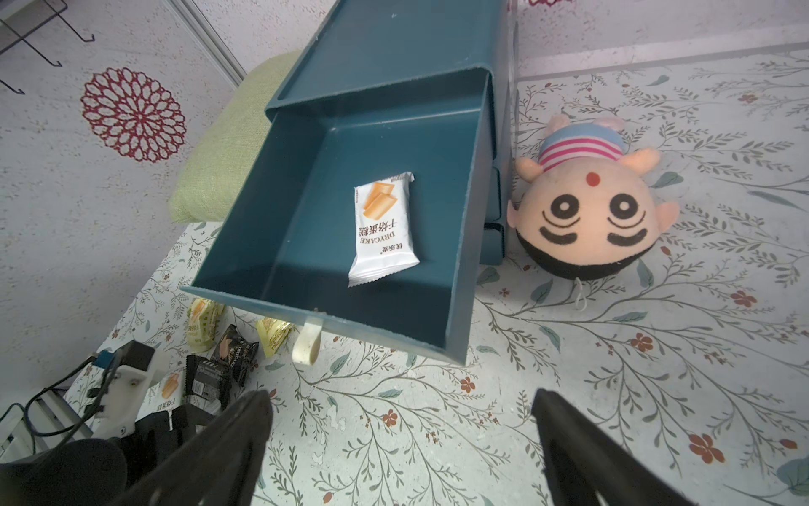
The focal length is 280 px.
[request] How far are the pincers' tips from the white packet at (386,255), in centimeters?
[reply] roughly 11.5 cm
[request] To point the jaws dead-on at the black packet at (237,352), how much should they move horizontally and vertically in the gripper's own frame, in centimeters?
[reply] left 23.0 cm / down 20.8 cm
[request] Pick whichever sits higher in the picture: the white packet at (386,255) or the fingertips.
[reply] the white packet at (386,255)
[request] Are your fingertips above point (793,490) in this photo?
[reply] yes
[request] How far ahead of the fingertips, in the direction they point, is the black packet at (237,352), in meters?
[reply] roughly 0.226 m
